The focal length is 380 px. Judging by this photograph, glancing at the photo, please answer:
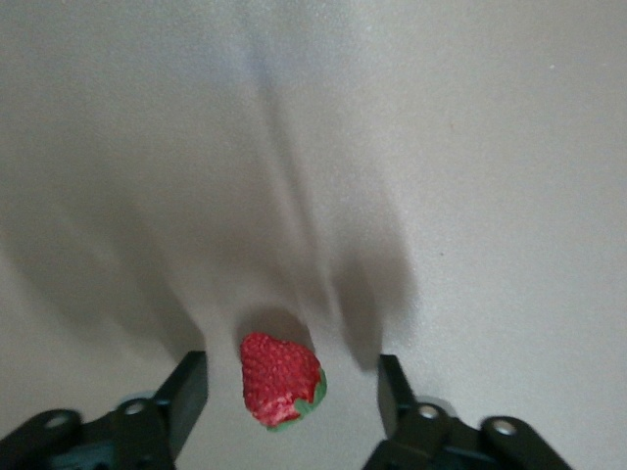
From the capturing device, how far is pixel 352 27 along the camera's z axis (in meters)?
0.128

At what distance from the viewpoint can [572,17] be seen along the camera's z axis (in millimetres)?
130

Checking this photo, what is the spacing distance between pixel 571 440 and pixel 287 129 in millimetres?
186

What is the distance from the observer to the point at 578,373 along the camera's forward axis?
0.539 ft

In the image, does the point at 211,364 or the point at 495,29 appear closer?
the point at 495,29

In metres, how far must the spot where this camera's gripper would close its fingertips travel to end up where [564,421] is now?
0.124

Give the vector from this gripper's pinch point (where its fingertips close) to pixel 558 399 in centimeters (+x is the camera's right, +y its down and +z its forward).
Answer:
(11.8, 0.9, 0.3)

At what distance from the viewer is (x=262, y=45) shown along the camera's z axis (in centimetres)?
12.8

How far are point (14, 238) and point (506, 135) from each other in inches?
7.29

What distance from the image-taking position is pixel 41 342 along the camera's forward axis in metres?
0.149

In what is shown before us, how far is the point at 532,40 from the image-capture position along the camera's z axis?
5.16 inches

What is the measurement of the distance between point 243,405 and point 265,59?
137 millimetres

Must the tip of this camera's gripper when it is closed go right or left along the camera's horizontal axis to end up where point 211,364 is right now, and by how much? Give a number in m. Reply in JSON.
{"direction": "left", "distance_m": 0.033}

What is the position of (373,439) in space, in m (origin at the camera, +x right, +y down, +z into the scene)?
(0.025, 0.089, 0.168)

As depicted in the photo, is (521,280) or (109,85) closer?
(109,85)

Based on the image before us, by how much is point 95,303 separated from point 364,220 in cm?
10.9

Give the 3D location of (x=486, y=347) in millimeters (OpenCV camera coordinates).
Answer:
(72, 46, 159)

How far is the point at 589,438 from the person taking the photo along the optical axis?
6.78 inches

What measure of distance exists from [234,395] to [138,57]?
133 mm

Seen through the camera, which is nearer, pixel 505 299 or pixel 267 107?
pixel 267 107

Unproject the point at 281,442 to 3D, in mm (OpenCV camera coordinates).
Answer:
(-15, 89, 166)

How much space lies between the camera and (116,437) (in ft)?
0.318

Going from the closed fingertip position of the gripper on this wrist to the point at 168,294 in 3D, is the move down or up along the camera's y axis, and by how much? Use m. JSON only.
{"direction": "up", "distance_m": 0.041}

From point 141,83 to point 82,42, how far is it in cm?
2.2

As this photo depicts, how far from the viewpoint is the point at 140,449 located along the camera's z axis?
8.6 centimetres
